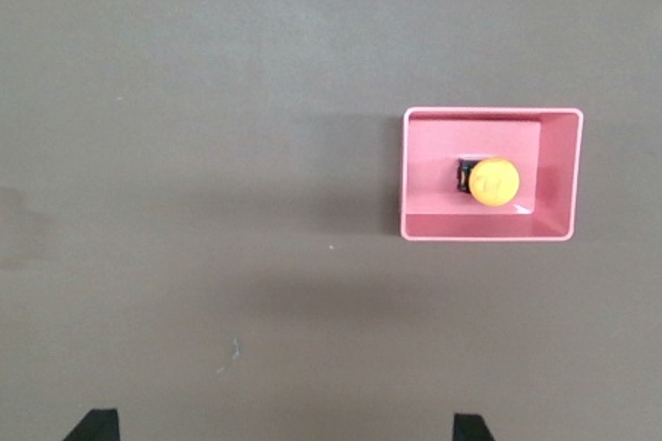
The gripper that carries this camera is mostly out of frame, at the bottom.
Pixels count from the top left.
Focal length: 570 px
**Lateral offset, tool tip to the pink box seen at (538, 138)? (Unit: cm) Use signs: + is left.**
-20.9

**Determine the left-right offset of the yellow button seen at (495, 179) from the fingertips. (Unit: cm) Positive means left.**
-14.6

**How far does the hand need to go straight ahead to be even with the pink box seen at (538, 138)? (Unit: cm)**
37.3

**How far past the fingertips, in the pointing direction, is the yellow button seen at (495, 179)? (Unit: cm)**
29.4

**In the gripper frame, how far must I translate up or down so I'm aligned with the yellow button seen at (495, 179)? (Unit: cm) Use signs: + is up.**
+6.0

